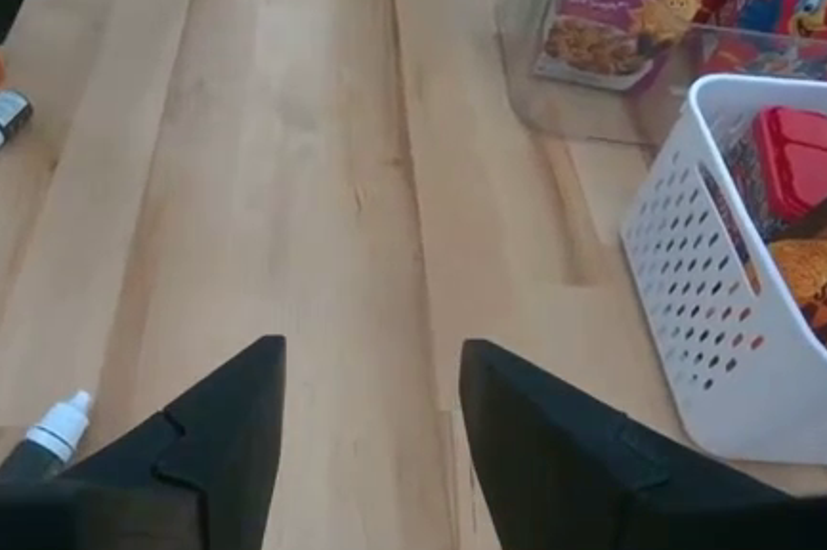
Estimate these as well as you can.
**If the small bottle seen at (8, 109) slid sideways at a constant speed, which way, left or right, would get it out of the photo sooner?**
left

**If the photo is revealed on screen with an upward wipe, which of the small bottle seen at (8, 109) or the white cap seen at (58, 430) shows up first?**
the white cap

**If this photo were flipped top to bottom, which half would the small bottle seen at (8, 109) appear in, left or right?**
left

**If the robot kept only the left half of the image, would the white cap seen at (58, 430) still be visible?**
yes

